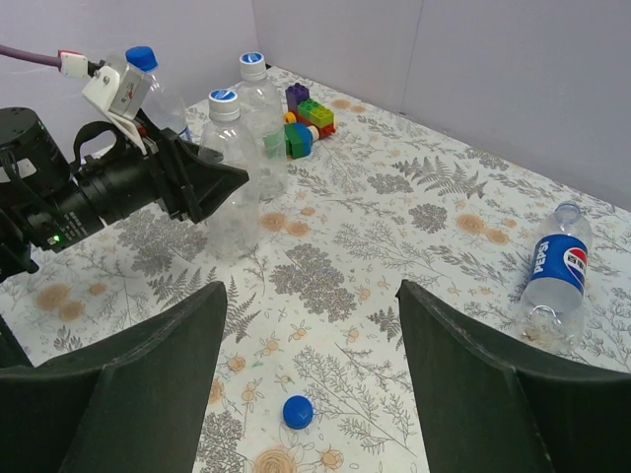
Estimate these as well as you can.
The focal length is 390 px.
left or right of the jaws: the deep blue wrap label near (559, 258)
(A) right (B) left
A
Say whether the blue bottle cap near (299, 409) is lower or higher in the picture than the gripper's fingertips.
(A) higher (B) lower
B
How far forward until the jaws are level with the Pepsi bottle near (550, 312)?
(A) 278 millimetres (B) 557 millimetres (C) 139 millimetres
C
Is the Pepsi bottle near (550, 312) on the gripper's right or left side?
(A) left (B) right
B
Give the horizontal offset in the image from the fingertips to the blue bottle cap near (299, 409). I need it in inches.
0.6 inches to the left.
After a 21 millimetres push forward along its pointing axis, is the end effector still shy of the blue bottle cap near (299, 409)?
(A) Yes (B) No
A
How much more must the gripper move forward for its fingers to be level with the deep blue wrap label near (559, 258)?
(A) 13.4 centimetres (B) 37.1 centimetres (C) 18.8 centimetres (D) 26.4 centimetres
C
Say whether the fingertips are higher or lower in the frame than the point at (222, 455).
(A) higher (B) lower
A
